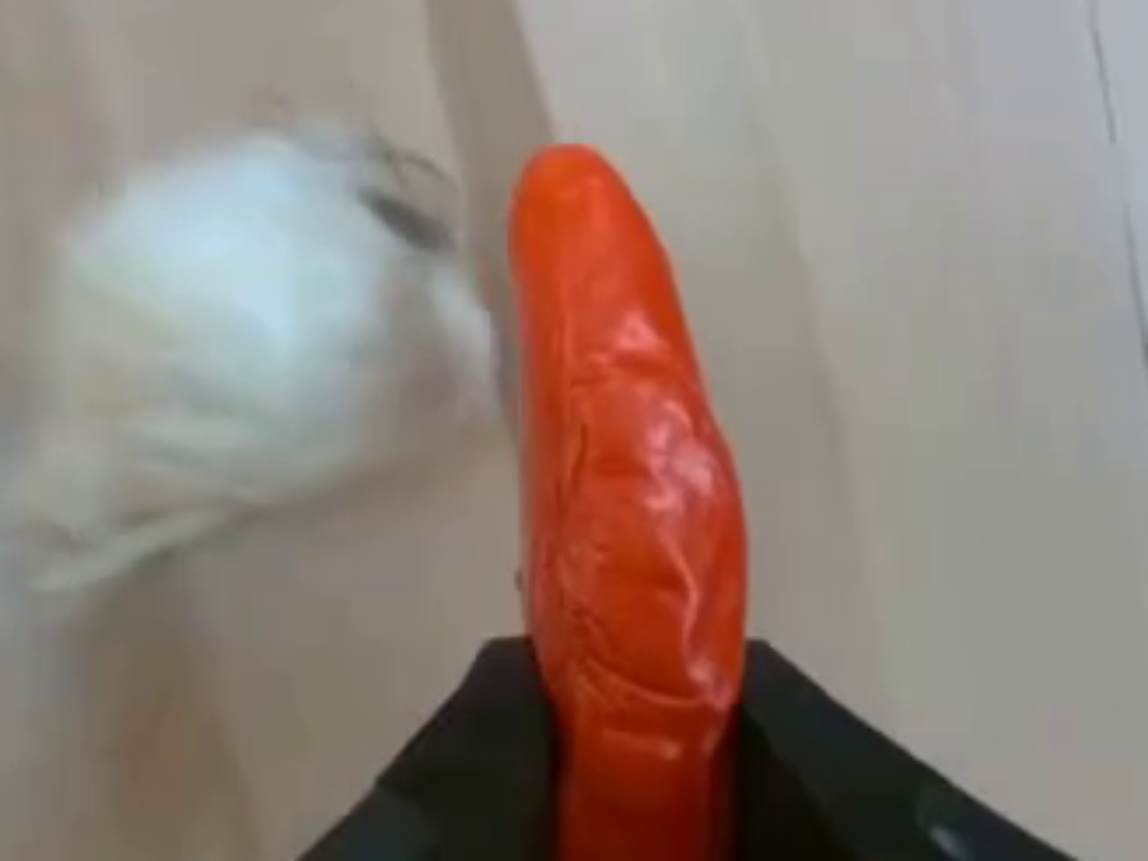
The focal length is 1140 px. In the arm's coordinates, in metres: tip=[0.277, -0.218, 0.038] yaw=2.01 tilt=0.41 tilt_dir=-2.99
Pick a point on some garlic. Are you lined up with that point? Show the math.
Garlic: pixel (239, 355)
Where the gripper would land: (633, 701)
Offset right in the image ≈ -0.037 m
Offset up in the image ≈ 0.033 m
Image right, in the arm's axes = (cos(yaw), sin(yaw)) = (cos(2.01), sin(2.01)) = (-0.425, 0.905)
Image up, in the arm's axes = (-sin(yaw), cos(yaw)) = (-0.905, -0.425)
Move = offset right × image right + offset up × image up = -0.037 × (-0.425, 0.905) + 0.033 × (-0.905, -0.425) = (-0.014, -0.048) m
Goal = tip + move = (0.277, -0.218) + (-0.014, -0.048) = (0.263, -0.266) m
Length of the move = √((-0.014)² + (-0.048)²) = 0.050 m
Lined up (within 0.02 m)? 0.050 ≥ 0.02, so no
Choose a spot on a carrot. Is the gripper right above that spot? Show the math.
Carrot: pixel (628, 600)
Where the gripper would land: (633, 701)
Offset right in the image ≈ -0.005 m
Offset up in the image ≈ 0.011 m
Image right, in the arm's axes = (cos(yaw), sin(yaw)) = (cos(2.01), sin(2.01)) = (-0.425, 0.905)
Image up, in the arm's axes = (-sin(yaw), cos(yaw)) = (-0.905, -0.425)
Move = offset right × image right + offset up × image up = -0.005 × (-0.425, 0.905) + 0.011 × (-0.905, -0.425) = (-0.008, -0.009) m
Goal = tip + move = (0.277, -0.218) + (-0.008, -0.009) = (0.269, -0.227) m
Length of the move = √((-0.008)² + (-0.009)²) = 0.012 m
Lined up (within 0.02 m)? 0.012 < 0.02, so yes
